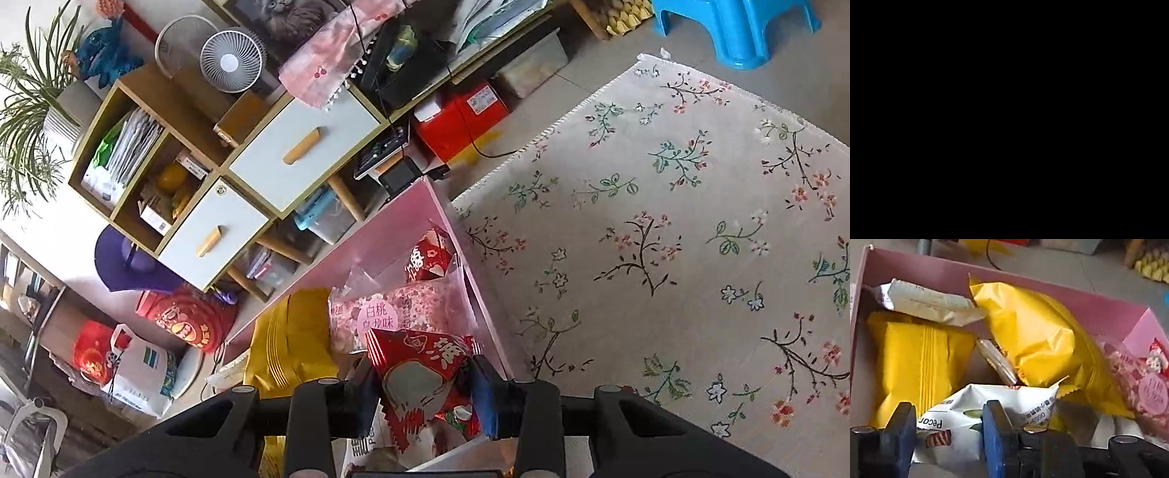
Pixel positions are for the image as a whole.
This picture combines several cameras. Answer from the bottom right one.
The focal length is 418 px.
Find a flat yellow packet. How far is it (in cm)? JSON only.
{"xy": [918, 367], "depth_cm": 22.5}
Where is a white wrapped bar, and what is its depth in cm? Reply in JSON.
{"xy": [930, 303], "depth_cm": 25.1}
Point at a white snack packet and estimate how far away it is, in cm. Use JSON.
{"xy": [958, 462], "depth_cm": 13.1}
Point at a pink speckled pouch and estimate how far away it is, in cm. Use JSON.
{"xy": [1153, 390], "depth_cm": 25.4}
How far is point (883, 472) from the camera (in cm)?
9.6
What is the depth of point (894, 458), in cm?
9.9
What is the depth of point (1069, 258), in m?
1.181
